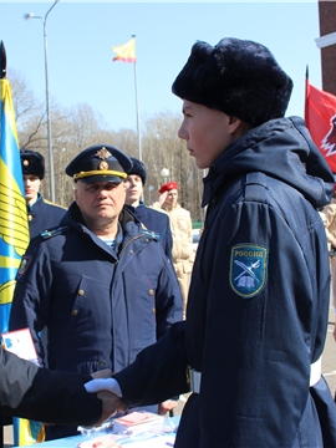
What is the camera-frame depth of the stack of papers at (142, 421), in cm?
299.8
